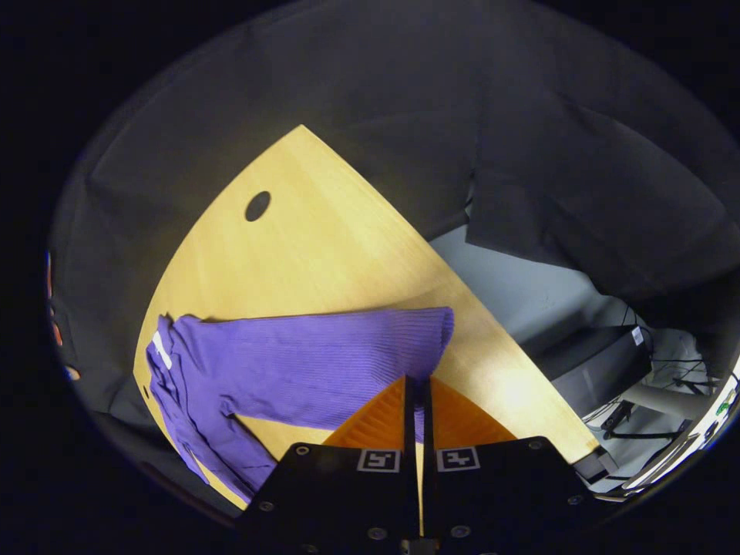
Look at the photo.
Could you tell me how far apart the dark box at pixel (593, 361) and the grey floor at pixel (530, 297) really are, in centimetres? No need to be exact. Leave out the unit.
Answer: 52
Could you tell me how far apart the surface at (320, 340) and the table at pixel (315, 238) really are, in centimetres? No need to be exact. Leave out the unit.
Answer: 13
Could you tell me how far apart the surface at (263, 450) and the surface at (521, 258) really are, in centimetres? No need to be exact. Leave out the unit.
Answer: 112
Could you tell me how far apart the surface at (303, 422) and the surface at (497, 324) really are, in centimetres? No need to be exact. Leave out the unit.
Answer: 25
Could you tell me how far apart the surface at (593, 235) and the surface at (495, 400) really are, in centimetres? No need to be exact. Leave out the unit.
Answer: 72
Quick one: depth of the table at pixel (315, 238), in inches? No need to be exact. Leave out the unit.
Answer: 11
